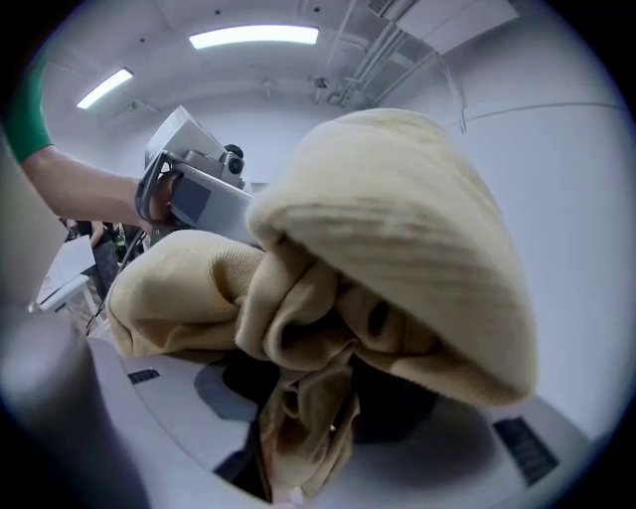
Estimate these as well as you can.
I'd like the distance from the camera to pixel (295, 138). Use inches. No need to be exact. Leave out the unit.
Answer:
81
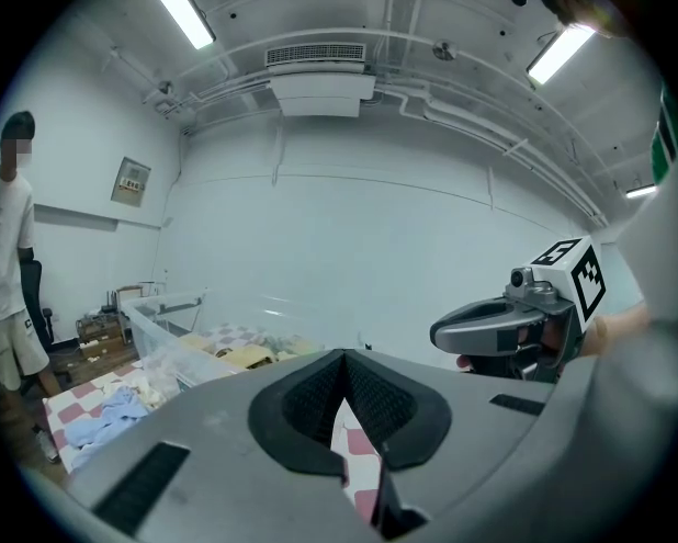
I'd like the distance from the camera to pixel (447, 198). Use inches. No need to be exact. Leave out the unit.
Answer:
61
